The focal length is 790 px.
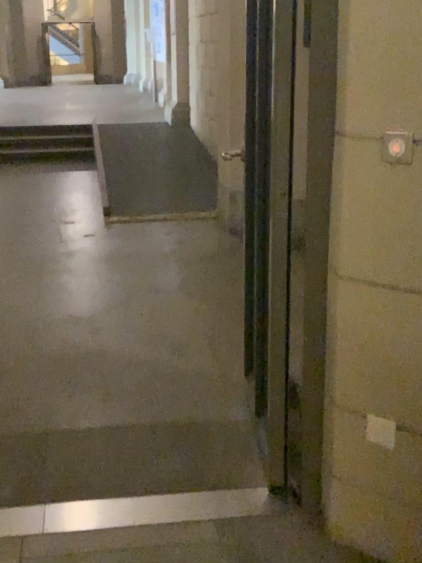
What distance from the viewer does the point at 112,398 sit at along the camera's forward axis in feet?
11.2

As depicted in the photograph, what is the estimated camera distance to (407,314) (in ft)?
6.99

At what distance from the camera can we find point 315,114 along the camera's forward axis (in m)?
2.19

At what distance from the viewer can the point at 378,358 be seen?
2218 millimetres

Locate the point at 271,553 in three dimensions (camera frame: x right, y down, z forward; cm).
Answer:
(18, 81, 239)

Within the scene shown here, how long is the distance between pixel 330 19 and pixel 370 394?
1.04m

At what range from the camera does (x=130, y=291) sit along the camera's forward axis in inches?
188

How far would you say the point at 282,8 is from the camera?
7.35 feet

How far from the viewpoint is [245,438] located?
3054mm

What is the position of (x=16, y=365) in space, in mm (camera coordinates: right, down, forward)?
(-924, 400, 3728)

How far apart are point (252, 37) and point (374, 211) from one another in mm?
1109

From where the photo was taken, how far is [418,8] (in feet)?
6.25

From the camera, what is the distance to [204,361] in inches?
150

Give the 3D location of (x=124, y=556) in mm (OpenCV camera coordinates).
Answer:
(-259, 815, 2363)
